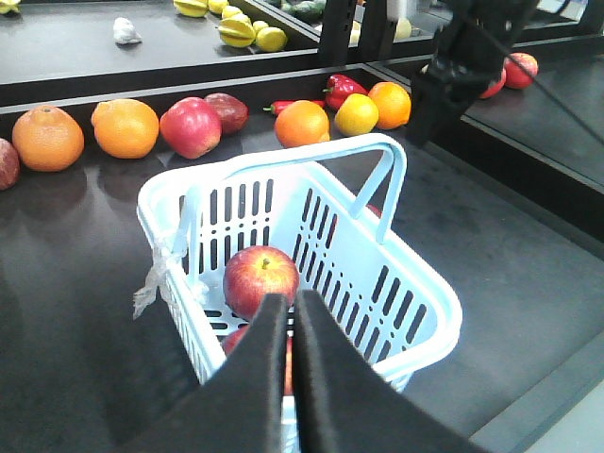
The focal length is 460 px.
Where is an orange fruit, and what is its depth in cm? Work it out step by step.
Pixel: (47, 136)
Endpoints: (32, 110), (64, 168)
Span in pixels = √((64 − 32)² + (168 − 110)²) = 66 px
Physical span ≈ 8.8 cm
Distance = focal length × physical span / span in pixels = 460 × 8.8 / 66 = 61.3 cm
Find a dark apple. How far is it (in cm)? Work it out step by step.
Pixel: (190, 126)
Endpoints: (173, 104), (211, 149)
Span in pixels = √((211 − 173)² + (149 − 104)²) = 59 px
Physical span ≈ 8.8 cm
Distance = focal length × physical span / span in pixels = 460 × 8.8 / 59 = 68.6 cm
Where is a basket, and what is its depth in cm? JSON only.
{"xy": [277, 198], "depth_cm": 52.0}
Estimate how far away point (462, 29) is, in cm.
42.2
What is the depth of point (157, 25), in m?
1.278
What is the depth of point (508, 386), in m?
0.473
